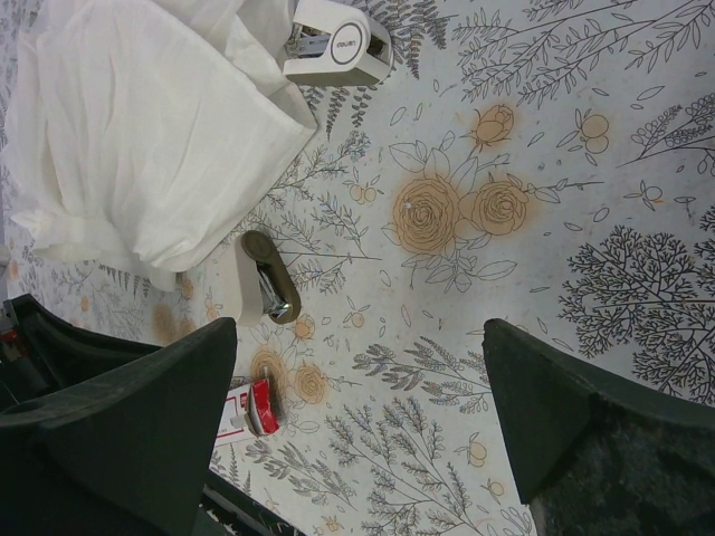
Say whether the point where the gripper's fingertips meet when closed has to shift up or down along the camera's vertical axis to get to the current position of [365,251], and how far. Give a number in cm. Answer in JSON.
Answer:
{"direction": "up", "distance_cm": 3.1}

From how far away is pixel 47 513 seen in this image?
6.4 centimetres

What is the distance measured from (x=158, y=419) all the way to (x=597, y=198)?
0.183m

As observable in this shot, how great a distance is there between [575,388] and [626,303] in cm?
11.8

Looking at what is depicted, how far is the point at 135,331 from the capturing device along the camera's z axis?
44.0cm

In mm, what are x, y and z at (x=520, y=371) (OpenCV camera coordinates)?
(42, 26, 115)

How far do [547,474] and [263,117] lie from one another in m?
0.241

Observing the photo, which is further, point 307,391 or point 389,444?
point 307,391

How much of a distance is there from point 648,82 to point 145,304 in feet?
1.389

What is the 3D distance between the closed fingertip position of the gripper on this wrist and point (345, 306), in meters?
0.124

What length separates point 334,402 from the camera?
28.5 centimetres

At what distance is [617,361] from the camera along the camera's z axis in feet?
0.609

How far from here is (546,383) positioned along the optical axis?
0.098 metres

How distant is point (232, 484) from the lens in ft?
1.186

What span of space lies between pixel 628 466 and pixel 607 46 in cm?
17.6

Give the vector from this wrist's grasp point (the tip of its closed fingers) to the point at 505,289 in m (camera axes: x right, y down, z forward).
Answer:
(0.071, -0.010, 0.063)

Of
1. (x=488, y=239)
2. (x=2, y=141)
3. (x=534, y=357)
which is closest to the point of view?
(x=534, y=357)

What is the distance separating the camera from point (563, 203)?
0.634 feet

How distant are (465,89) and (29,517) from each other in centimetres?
22.2

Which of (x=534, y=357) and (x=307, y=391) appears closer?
(x=534, y=357)

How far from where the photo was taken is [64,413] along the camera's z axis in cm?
6.8

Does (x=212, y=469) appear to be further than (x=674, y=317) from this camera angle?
Yes

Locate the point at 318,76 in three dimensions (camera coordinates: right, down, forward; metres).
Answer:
(-0.024, -0.111, 0.245)

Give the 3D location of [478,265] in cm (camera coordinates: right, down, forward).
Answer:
(5.9, -0.4, 21.9)

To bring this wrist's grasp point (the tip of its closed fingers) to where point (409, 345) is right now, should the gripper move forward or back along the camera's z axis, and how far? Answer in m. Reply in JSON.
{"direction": "forward", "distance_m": 0.098}

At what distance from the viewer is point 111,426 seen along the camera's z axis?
75 mm

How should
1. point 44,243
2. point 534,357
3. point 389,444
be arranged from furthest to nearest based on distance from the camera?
point 44,243 > point 389,444 > point 534,357
